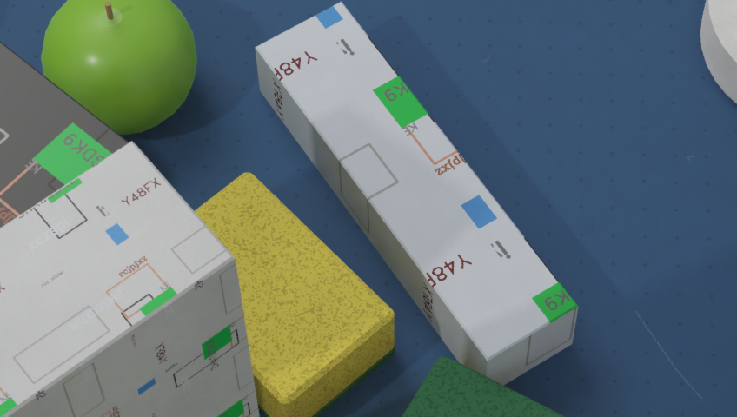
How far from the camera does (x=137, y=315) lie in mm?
567

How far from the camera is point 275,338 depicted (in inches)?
32.21

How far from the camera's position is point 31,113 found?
68.7 cm

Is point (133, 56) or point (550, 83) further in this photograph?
point (550, 83)

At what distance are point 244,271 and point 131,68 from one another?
0.103 metres

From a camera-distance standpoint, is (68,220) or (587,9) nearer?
(68,220)

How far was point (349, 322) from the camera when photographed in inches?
32.33

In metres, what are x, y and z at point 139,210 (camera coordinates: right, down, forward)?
(-0.065, 0.001, 0.583)

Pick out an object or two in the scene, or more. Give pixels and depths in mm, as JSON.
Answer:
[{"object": "box", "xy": [415, 197], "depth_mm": 851}]

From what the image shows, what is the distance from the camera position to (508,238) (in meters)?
0.841

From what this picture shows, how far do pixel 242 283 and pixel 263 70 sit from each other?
11.3 centimetres

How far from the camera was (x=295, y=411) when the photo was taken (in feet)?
2.681

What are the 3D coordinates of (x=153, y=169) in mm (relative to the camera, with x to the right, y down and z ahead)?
(-62, -11, 590)

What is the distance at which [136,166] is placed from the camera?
0.590 m

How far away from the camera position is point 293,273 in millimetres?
832

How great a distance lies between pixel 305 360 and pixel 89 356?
258mm

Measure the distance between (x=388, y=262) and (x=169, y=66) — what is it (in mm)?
126

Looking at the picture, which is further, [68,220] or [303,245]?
[303,245]
